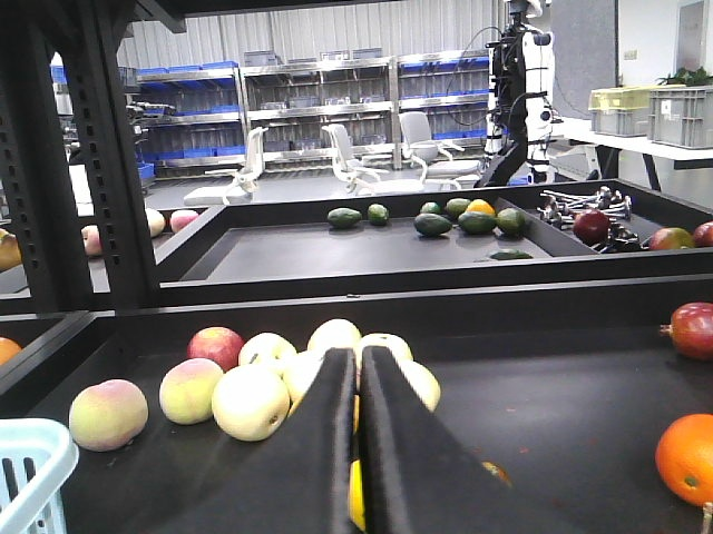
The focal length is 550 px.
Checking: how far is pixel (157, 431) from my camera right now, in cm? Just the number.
66.5
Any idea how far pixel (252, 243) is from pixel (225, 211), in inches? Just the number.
8.0
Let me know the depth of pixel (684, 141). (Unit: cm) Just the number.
222.3
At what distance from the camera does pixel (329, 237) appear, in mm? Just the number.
1460
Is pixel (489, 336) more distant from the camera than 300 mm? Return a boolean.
True
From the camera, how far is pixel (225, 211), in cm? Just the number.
160.4
